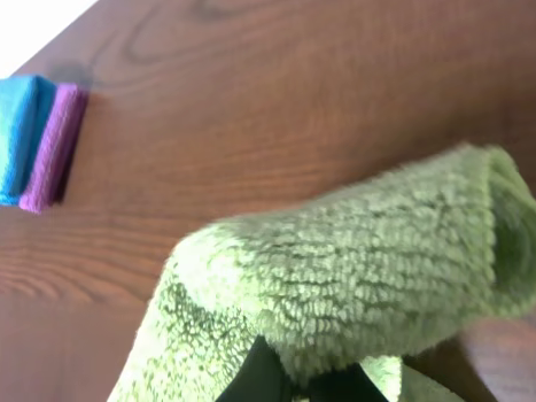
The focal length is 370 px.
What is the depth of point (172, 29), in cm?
33.1
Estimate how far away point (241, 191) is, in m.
0.246
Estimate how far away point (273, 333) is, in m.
0.075
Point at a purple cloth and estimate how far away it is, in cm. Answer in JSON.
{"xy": [70, 101], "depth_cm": 40.1}
